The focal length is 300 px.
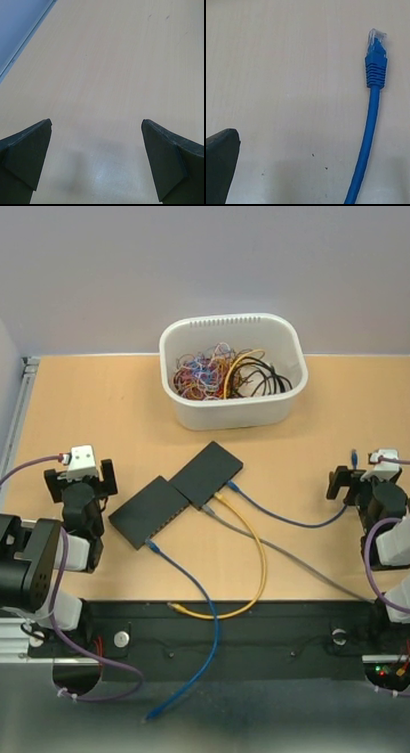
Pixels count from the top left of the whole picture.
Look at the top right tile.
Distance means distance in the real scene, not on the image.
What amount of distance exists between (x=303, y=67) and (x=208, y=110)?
71mm

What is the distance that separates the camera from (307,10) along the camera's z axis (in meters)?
0.237

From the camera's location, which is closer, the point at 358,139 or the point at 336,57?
the point at 358,139

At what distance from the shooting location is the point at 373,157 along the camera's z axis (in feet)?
0.579

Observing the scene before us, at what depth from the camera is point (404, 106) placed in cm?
18.8

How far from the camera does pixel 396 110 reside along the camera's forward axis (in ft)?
0.616

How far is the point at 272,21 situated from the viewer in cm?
23.7

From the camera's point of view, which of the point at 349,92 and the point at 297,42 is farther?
the point at 297,42

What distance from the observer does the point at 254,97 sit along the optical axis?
0.208 meters

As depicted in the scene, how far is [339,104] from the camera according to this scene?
0.196 metres

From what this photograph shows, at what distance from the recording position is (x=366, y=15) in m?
0.226

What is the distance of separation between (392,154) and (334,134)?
0.122 feet

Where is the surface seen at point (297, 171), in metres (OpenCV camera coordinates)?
(-0.006, 0.041, 0.180)

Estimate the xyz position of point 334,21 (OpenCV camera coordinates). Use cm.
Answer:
(2.0, -6.2, 22.8)

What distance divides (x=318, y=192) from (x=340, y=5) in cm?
14.4

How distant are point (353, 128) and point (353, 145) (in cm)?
1.1

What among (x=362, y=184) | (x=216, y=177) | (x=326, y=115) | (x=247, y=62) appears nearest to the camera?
(x=216, y=177)

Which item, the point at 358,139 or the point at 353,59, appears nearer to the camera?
the point at 358,139

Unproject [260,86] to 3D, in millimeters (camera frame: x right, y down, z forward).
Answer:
(-32, -11, 211)

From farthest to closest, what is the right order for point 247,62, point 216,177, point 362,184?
1. point 247,62
2. point 362,184
3. point 216,177

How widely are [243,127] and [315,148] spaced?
50mm

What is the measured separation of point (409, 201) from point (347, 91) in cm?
7.9

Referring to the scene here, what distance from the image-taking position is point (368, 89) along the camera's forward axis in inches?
7.78
